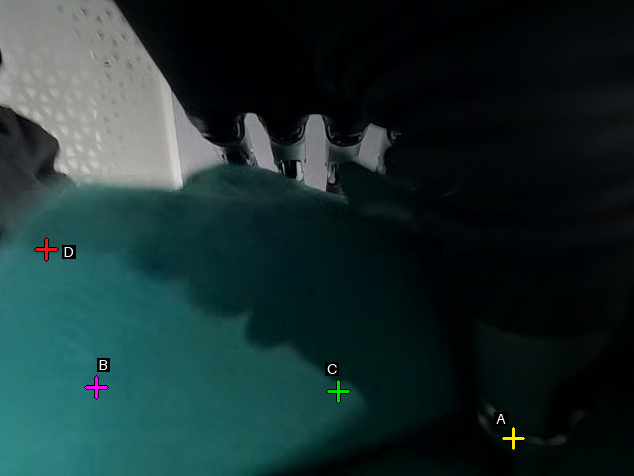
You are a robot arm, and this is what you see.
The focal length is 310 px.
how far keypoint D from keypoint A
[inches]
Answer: 5.9 inches
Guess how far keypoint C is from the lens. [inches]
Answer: 3.1 inches
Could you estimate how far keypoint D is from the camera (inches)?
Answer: 3.9 inches
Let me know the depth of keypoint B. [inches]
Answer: 3.2 inches
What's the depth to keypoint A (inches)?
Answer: 3.3 inches
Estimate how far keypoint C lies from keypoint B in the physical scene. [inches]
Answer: 2.5 inches
